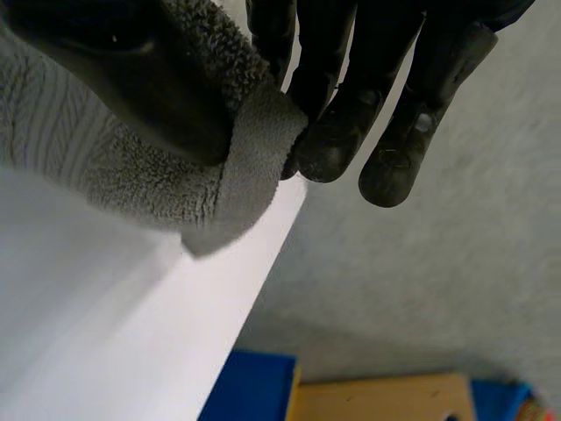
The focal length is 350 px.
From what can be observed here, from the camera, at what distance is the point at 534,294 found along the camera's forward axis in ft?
1.999

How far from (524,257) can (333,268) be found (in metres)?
0.337

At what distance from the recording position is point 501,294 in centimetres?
62.7

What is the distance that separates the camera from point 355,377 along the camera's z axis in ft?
2.867

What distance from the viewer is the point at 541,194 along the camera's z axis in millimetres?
519

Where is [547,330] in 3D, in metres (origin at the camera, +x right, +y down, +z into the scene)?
(0.506, 0.230, 0.641)

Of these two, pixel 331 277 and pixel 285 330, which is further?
pixel 285 330

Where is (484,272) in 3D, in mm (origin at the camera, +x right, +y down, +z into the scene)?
(370, 116, 613)

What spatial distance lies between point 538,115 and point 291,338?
0.698 m

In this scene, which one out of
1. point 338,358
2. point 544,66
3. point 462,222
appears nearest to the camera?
point 544,66

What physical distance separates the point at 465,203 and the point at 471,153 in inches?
3.27

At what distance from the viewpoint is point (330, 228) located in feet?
2.230

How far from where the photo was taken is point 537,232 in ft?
1.803

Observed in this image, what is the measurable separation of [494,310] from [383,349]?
0.845ft

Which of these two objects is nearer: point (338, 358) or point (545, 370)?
point (545, 370)

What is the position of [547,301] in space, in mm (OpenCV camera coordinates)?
(484, 168, 613)

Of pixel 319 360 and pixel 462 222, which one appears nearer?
pixel 462 222

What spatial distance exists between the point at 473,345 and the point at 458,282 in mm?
168

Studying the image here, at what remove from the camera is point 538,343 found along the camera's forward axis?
25.97 inches

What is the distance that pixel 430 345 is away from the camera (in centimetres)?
74.1

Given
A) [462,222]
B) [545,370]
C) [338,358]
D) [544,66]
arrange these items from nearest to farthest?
[544,66], [462,222], [545,370], [338,358]

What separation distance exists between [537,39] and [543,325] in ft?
1.654

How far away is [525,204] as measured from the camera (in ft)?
1.750
